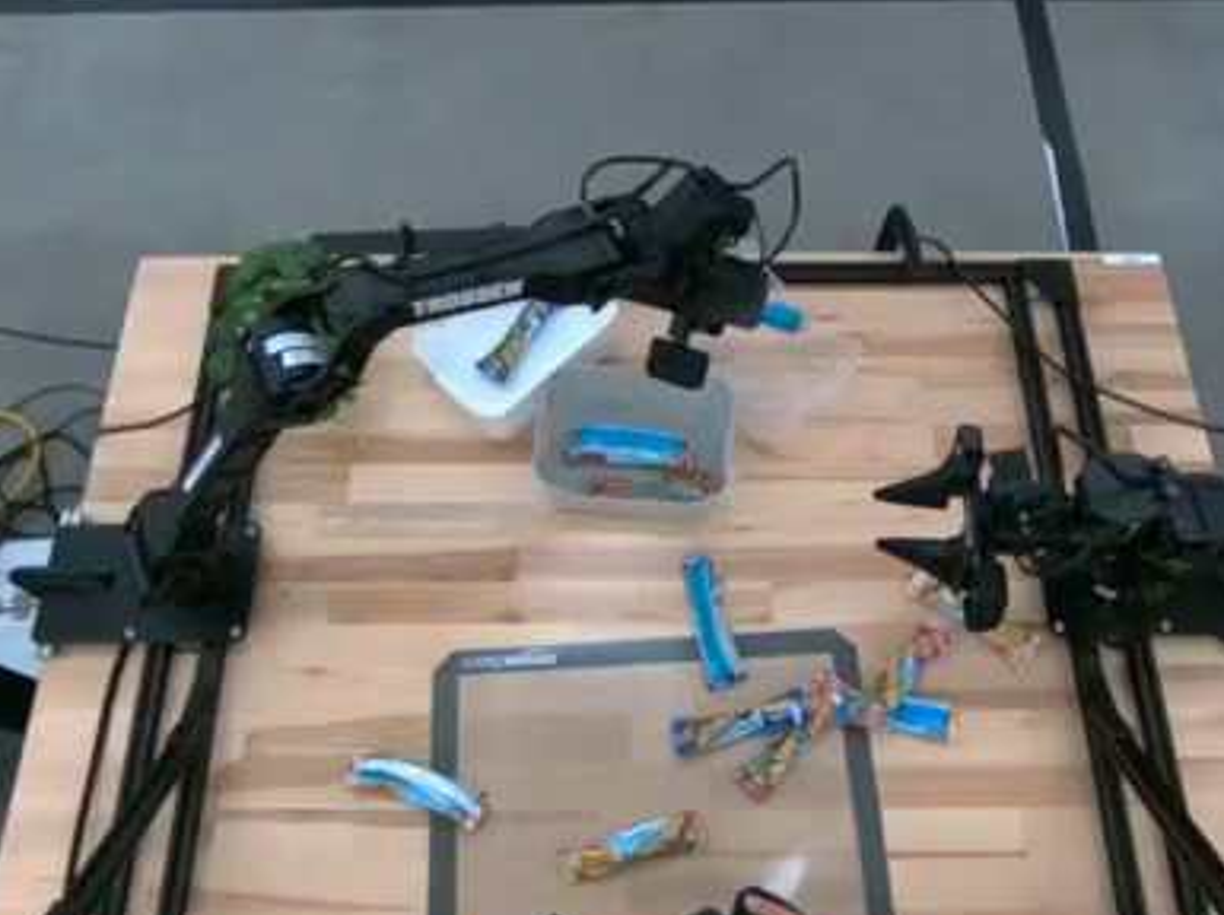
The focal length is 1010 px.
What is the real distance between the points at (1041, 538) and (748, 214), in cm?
38.6
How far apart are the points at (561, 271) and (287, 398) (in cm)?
22.9
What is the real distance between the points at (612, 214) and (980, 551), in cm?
42.6
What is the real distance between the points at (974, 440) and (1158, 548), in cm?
17.1
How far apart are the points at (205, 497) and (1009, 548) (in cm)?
68.7
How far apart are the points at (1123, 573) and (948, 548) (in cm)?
18.6
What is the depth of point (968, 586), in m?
0.857
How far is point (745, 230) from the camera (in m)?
0.949
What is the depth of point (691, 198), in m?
0.820
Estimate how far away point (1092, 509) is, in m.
0.802
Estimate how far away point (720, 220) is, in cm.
83.3
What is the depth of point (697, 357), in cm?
95.7
